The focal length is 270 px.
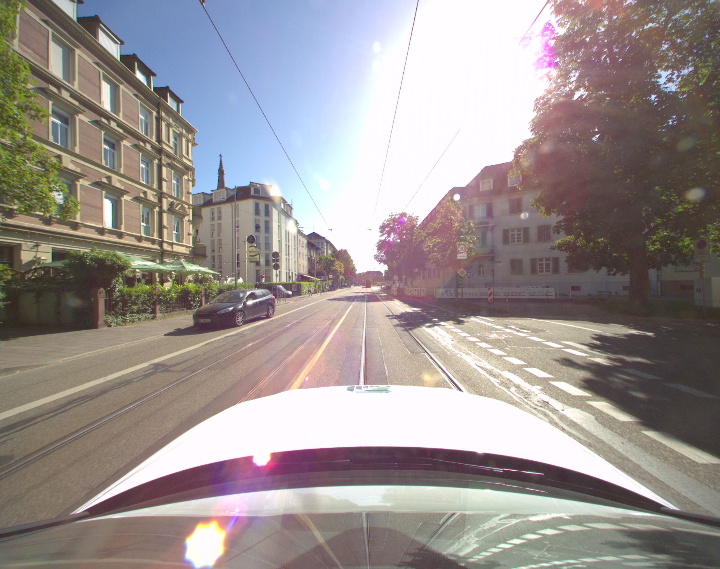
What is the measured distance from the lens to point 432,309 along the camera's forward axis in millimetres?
15509

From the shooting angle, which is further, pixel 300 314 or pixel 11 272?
pixel 300 314

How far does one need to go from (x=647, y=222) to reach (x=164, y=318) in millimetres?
21776

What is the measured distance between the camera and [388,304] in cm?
2006

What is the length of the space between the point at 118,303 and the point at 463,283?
30.7m

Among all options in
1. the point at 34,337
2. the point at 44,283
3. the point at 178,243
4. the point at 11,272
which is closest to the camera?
the point at 11,272

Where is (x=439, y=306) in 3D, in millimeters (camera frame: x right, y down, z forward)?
(4975, 1546, 17900)

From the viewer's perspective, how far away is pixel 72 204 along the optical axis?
7515 mm

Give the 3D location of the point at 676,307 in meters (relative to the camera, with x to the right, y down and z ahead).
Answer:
(13.60, 1.05, 11.77)

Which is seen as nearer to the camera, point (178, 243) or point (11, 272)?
point (11, 272)

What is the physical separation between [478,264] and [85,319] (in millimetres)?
31530

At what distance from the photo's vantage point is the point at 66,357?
6.49m

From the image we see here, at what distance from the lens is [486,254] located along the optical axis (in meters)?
29.6

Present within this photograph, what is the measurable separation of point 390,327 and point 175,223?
2238 centimetres

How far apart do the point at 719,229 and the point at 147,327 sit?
23.8 meters

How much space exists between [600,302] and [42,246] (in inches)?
1150

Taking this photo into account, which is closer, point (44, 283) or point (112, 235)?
point (44, 283)

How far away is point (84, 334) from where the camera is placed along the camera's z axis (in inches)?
348

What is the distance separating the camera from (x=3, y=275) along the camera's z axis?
744cm

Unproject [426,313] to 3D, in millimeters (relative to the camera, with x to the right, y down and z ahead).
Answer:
(3107, 1523, 13647)

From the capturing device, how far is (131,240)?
18.0 m

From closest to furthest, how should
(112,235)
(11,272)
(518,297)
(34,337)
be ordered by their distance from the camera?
1. (11,272)
2. (34,337)
3. (112,235)
4. (518,297)

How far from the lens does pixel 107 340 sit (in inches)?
325
